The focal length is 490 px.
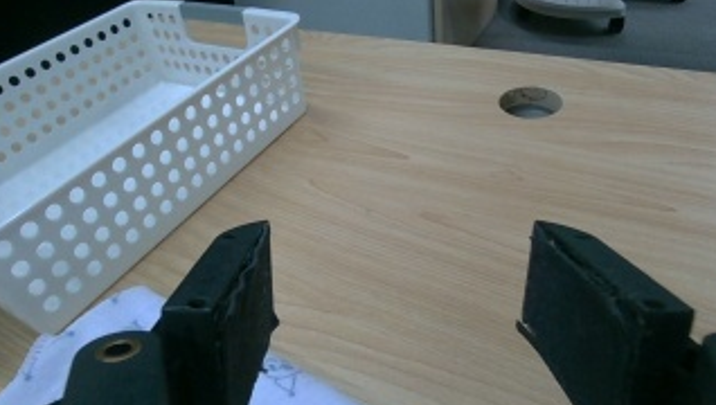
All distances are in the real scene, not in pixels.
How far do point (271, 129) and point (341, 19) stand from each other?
4.261 feet

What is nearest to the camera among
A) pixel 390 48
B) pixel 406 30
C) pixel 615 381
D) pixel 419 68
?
pixel 615 381

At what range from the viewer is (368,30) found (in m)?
1.577

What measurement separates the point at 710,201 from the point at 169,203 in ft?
1.119

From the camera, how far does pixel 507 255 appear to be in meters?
0.284

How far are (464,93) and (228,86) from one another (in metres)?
0.202

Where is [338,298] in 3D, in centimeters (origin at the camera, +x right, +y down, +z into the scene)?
(-1.1, 5.5, 27.8)

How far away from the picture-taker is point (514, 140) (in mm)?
368

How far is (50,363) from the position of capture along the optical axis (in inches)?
8.99

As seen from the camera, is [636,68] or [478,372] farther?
[636,68]

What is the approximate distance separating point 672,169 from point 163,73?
0.467 m

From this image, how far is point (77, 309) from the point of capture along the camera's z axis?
0.289 metres

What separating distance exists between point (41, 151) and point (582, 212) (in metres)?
0.444

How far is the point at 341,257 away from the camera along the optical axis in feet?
0.986

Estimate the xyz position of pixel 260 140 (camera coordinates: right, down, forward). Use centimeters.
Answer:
(-7.7, -4.8, 38.9)

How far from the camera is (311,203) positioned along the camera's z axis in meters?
0.344

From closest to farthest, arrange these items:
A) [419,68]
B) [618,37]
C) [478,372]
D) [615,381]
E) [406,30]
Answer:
[615,381] → [478,372] → [419,68] → [406,30] → [618,37]

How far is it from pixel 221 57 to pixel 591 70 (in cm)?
33.1

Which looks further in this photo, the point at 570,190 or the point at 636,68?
the point at 636,68

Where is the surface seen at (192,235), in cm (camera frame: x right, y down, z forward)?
(-11.3, 2.3, 33.4)

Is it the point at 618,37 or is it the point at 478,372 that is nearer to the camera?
the point at 478,372

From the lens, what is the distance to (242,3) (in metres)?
1.685

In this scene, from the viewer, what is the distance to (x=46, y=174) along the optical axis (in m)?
0.418
